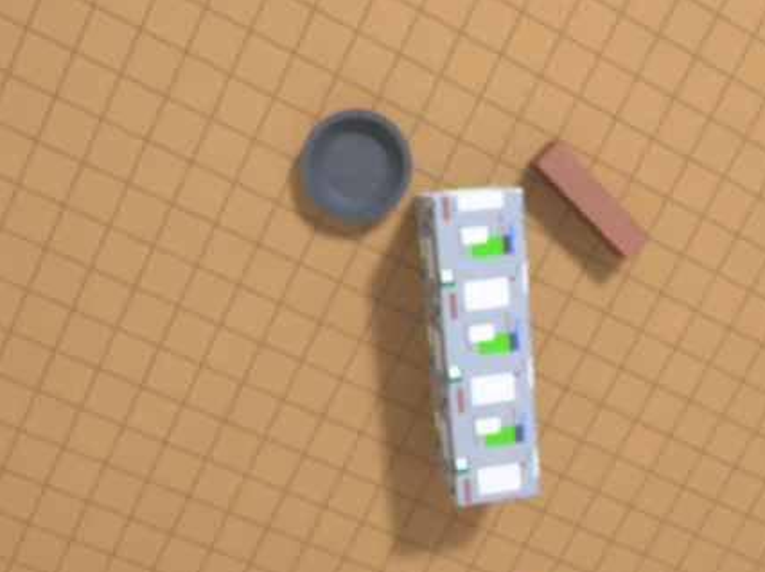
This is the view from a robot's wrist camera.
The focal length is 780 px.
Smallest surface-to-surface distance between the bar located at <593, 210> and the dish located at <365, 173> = 7 cm
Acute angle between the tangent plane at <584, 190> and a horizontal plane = 0 deg
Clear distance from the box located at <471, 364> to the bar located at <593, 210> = 2 cm
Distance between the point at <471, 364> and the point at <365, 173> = 12 cm
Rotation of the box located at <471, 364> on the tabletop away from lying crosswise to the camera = 85 deg
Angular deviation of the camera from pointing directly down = 12 deg
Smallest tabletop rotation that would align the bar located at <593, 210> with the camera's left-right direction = 44 deg
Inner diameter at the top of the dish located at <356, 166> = 5 cm
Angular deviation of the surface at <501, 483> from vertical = 90 deg
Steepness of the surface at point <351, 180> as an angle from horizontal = 0 deg
